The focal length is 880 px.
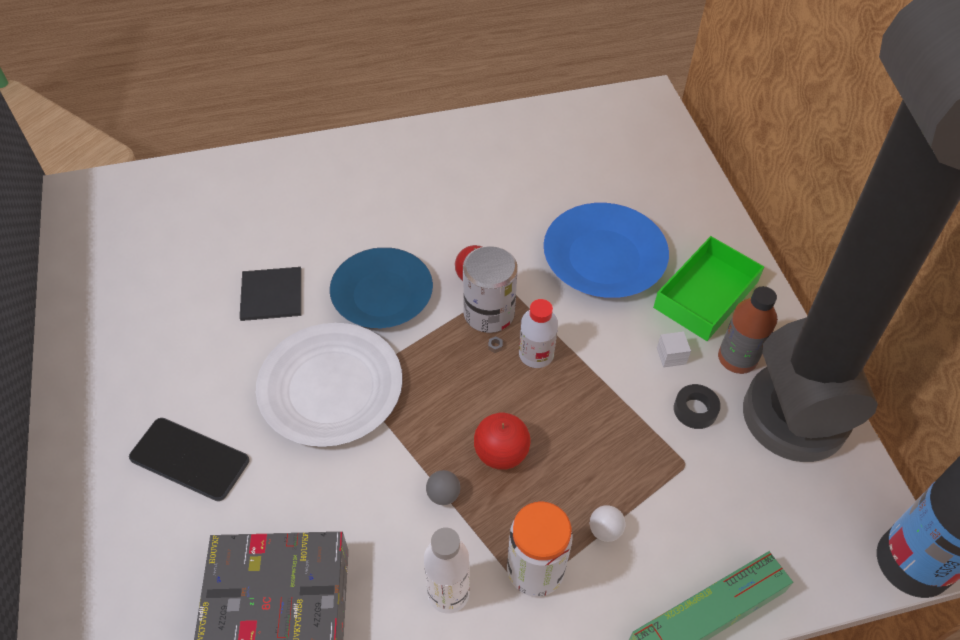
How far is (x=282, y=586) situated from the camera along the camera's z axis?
978 mm

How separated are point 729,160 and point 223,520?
1.02m

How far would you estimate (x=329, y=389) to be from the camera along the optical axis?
1.19 metres

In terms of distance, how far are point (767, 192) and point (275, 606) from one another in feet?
3.21

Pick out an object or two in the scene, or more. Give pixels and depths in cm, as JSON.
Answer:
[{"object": "can", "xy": [489, 288], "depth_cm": 116.9}]

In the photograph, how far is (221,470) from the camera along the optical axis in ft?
3.67

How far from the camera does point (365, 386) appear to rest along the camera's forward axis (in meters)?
1.20

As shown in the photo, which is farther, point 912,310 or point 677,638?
point 912,310

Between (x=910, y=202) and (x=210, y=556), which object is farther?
(x=210, y=556)

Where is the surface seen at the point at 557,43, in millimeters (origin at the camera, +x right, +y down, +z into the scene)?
(238, -848, 2698)

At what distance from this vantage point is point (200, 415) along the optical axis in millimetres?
1175

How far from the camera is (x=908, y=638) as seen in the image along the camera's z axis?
1.28 meters

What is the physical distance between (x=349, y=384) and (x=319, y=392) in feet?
0.14

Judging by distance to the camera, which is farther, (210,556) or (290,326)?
(290,326)

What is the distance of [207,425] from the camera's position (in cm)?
116.6

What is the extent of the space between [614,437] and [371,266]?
44.2 cm

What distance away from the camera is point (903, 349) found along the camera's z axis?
1.16 metres

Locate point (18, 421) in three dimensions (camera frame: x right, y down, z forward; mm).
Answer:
(-593, 130, 1130)
